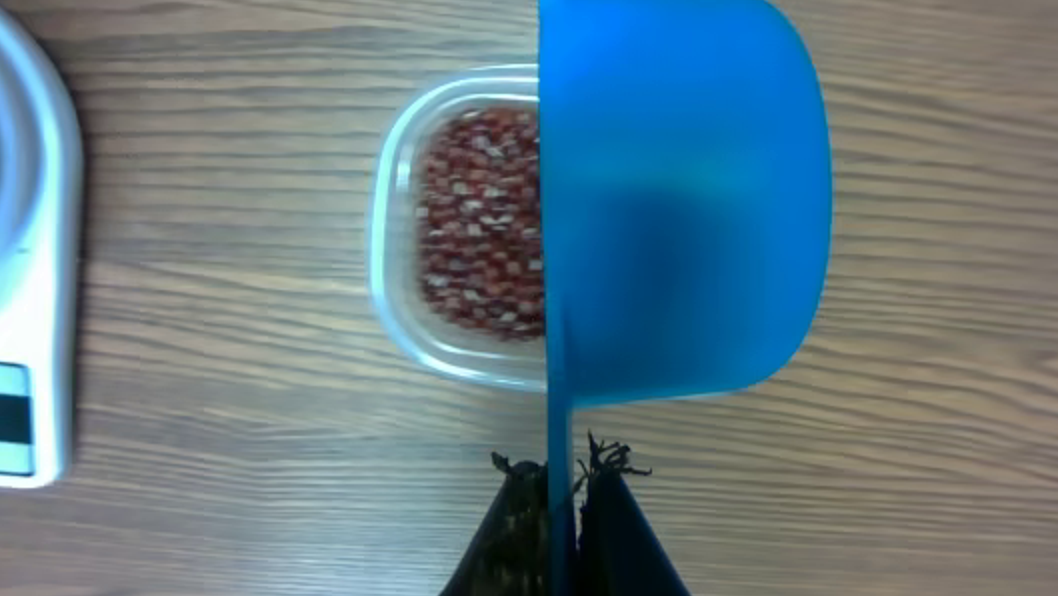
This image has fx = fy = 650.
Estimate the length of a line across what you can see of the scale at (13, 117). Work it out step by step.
True size ≈ 20.5 cm
Edge pixels: (14, 487), (15, 23)
Size in pixels = √((15 - 14)² + (487 - 23)²) = 464 px
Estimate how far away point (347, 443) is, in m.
0.315
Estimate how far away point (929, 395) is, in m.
0.329
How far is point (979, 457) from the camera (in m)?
0.334
